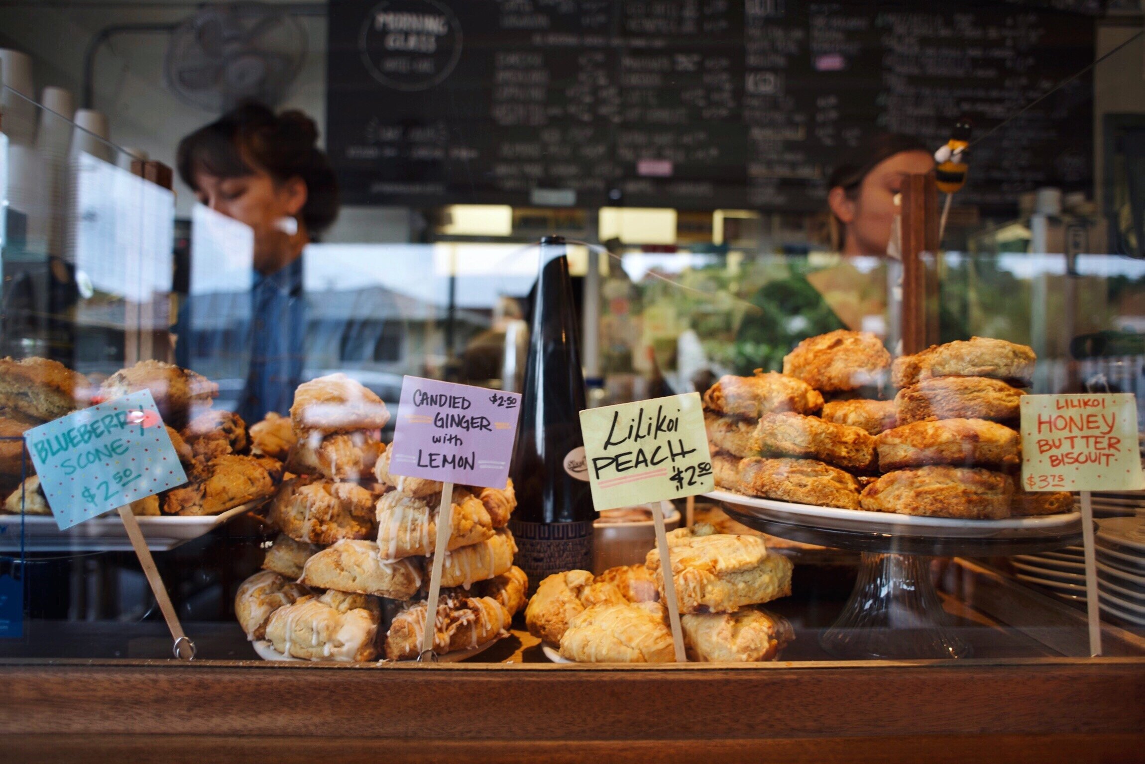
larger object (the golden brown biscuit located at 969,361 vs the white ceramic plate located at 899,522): white ceramic plate
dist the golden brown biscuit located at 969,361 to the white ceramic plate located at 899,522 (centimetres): 13.4
